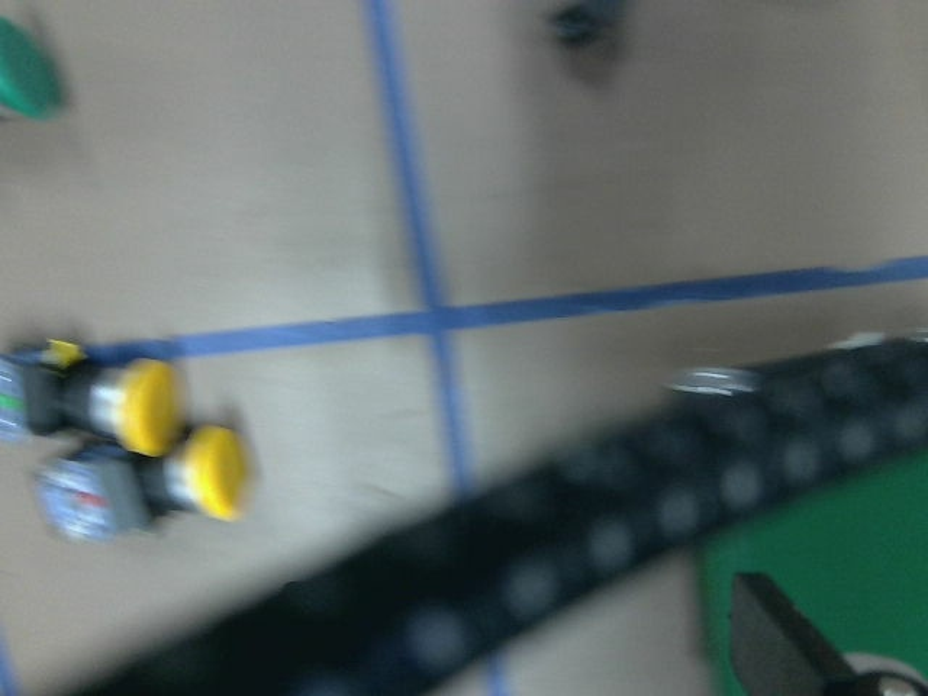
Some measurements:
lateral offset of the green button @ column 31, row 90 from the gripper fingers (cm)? 17.9cm to the left
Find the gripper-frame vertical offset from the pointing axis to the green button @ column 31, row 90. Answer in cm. 14.5cm up
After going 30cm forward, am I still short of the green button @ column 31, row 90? no
